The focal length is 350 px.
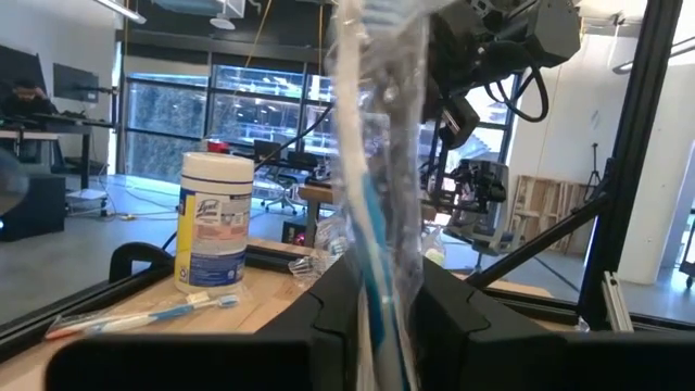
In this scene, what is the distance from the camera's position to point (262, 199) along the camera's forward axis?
493.2cm

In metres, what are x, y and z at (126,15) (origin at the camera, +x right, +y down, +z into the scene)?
(-3.020, -2.480, 4.705)

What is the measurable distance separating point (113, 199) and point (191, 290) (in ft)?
15.60

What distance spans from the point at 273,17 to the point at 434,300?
5421 mm

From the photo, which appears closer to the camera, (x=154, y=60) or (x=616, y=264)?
(x=616, y=264)

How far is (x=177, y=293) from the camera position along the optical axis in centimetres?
53.0

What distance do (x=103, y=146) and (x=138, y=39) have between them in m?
1.65

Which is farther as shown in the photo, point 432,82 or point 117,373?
point 432,82

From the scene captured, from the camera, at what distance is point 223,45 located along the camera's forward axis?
4.89m

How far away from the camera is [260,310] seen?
518 millimetres

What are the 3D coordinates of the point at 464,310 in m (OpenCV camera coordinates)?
(0.021, 0.021, 0.066)

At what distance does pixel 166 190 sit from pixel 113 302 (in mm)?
5197

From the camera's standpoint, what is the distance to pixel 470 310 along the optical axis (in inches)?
2.58

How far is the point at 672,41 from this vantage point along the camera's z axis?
1.795ft

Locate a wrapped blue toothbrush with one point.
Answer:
[378, 186]

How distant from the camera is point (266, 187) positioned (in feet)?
15.60

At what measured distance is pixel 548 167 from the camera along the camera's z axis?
461.7 cm

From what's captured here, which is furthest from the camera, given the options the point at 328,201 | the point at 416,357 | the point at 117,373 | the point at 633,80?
the point at 328,201
